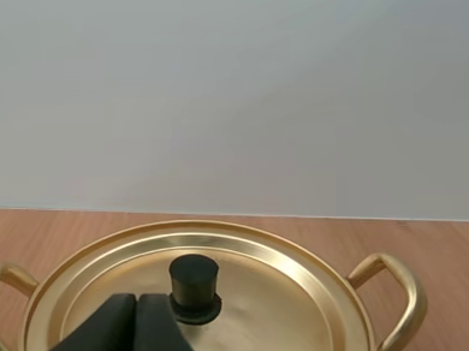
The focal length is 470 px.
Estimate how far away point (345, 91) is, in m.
0.390
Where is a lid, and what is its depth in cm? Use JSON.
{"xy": [290, 340], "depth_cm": 21.7}
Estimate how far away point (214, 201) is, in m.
0.444
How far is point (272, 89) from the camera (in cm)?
38.9
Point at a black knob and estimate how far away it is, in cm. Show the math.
Location: (196, 303)
Edges: (194, 254), (196, 323)
Size in pixels = sqrt((196 - 194)^2 + (323 - 254)^2) = 69 px
True size: about 3.2 cm
Distance = focal length * true size / size in pixels = 470 * 3.2 / 69 = 21.8 cm
